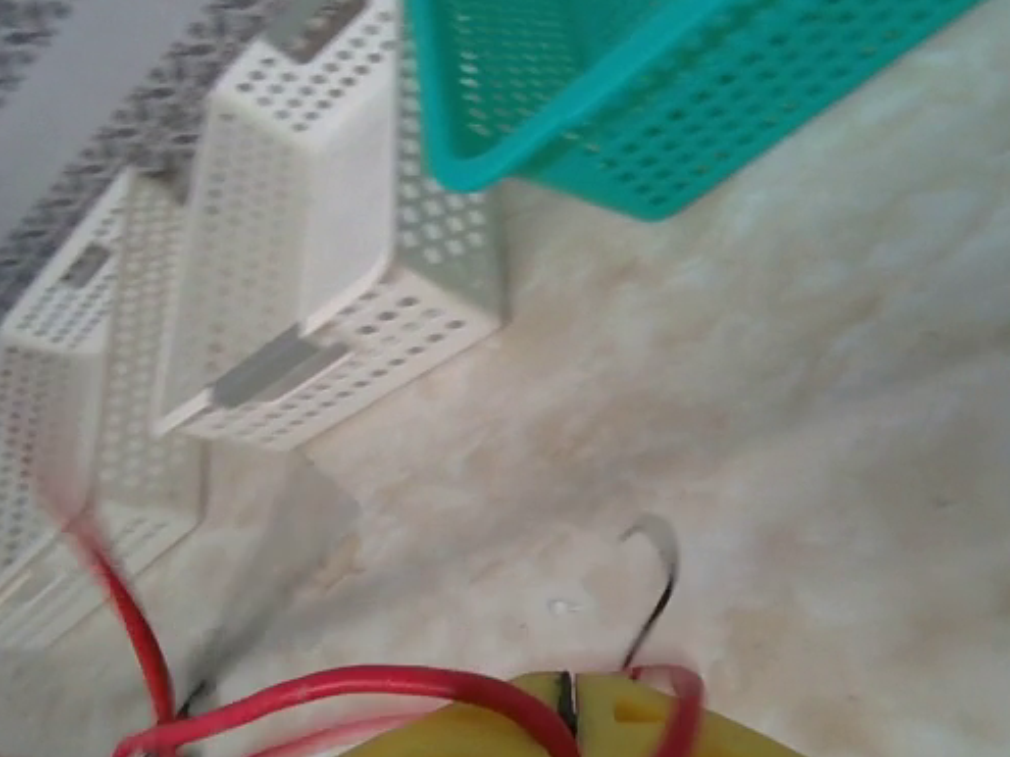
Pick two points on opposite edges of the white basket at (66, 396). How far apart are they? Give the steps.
Real size ≈ 38.0 cm
Opposite edges: (43, 645), (155, 185)
Size in the image = √((155 − 43)² + (645 − 185)²) = 473 px
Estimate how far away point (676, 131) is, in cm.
30.1
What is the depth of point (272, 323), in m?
0.538
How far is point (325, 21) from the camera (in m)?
0.542
